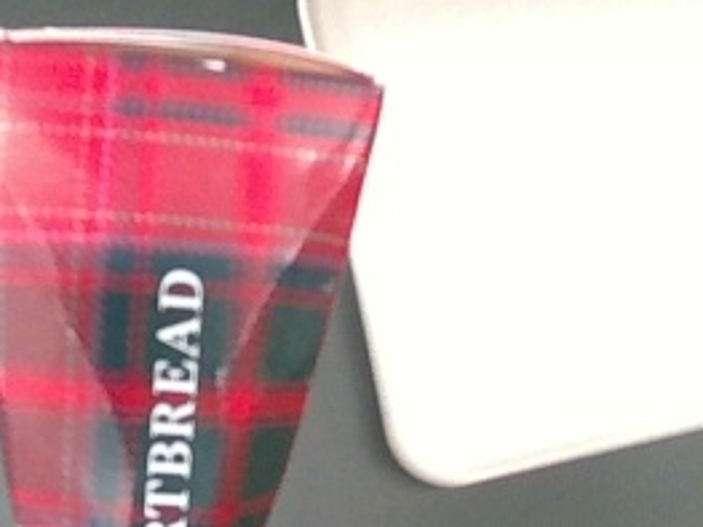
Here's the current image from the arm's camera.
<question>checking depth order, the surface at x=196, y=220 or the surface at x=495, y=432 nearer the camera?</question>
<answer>surface at x=196, y=220</answer>
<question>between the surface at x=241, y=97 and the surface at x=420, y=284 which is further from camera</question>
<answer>surface at x=420, y=284</answer>
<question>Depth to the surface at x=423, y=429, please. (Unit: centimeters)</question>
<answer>50.8</answer>
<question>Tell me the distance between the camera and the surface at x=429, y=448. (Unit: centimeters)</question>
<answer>50.9</answer>
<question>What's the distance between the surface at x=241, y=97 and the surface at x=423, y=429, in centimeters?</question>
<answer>41.9</answer>
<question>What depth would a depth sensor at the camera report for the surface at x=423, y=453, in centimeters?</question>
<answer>50.8</answer>
